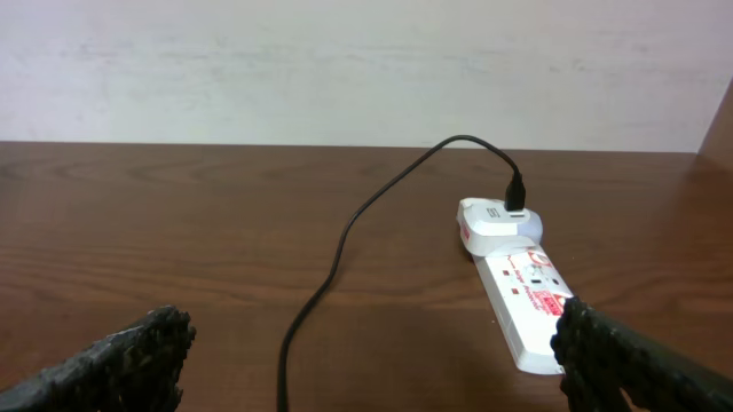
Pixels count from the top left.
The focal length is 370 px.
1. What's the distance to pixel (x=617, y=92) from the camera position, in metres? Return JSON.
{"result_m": 0.574}
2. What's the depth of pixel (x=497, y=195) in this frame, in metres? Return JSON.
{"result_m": 0.476}
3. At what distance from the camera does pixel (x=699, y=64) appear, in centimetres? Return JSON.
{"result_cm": 55.3}
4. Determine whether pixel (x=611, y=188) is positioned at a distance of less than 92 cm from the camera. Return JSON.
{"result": true}
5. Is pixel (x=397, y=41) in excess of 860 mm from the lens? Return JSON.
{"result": false}
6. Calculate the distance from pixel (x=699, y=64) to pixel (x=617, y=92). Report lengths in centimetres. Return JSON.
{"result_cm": 11.4}
